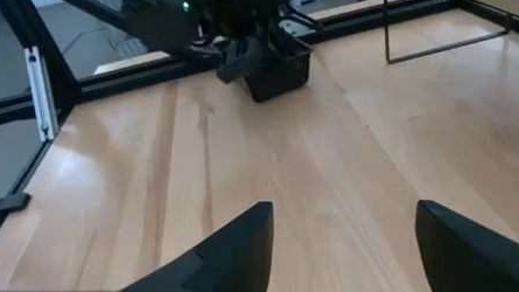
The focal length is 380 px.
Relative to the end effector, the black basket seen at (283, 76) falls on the left.
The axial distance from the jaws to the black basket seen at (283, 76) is 43 cm.
